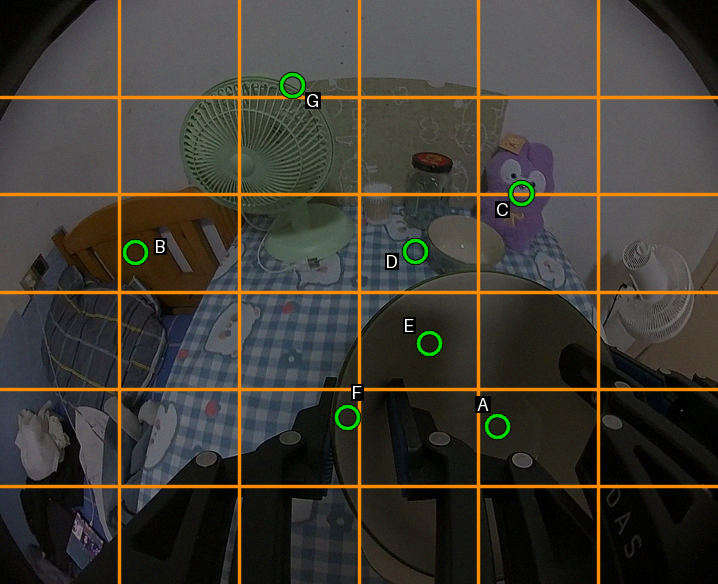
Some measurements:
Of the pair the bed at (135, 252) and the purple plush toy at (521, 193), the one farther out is the bed.
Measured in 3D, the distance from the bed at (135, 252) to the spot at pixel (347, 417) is 93.4 centimeters.
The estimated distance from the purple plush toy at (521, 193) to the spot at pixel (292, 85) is 40.9 centimeters.
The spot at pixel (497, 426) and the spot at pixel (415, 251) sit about 38.3 centimeters from each other.
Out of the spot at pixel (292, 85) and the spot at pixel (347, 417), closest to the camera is the spot at pixel (347, 417).
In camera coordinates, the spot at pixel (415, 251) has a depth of 47.5 centimeters.
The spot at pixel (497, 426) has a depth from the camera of 13.3 centimeters.
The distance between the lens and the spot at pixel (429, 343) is 13.1 centimeters.
